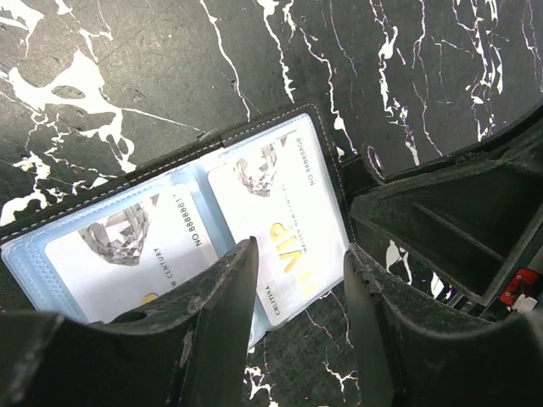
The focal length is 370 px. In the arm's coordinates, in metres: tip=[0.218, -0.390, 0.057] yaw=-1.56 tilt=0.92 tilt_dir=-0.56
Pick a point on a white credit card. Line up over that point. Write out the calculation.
White credit card: pixel (121, 260)
Going straight down, the gripper lands at: (261, 237)
Error right in the image ≈ -0.060 m
Error up in the image ≈ -0.002 m
Image right, in the arm's axes = (cos(yaw), sin(yaw)) = (cos(-1.56), sin(-1.56)) = (0.011, -1.000)
Image up, in the arm's axes = (-sin(yaw), cos(yaw)) = (1.000, 0.011)
Move = error right × image right + error up × image up = -0.060 × (0.011, -1.000) + (-0.002) × (1.000, 0.011) = (-0.003, 0.060) m
Goal = tip + move = (0.218, -0.390) + (-0.003, 0.060) = (0.215, -0.330) m
Length of the move = √((-0.003)² + 0.060²) = 0.060 m
Lined up to begin with (within 0.02 m)? 0.060 ≥ 0.02, so no
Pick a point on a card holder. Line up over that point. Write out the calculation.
Card holder: pixel (249, 182)
Going straight down, the gripper lands at: (261, 237)
Error right in the image ≈ -0.006 m
Error up in the image ≈ 0.026 m
Image right, in the arm's axes = (cos(yaw), sin(yaw)) = (cos(-1.56), sin(-1.56)) = (0.011, -1.000)
Image up, in the arm's axes = (-sin(yaw), cos(yaw)) = (1.000, 0.011)
Move = error right × image right + error up × image up = -0.006 × (0.011, -1.000) + 0.026 × (1.000, 0.011) = (0.026, 0.006) m
Goal = tip + move = (0.218, -0.390) + (0.026, 0.006) = (0.244, -0.384) m
Length of the move = √(0.026² + 0.006²) = 0.027 m
Lined up to begin with (within 0.02 m)? 0.027 ≥ 0.02, so no
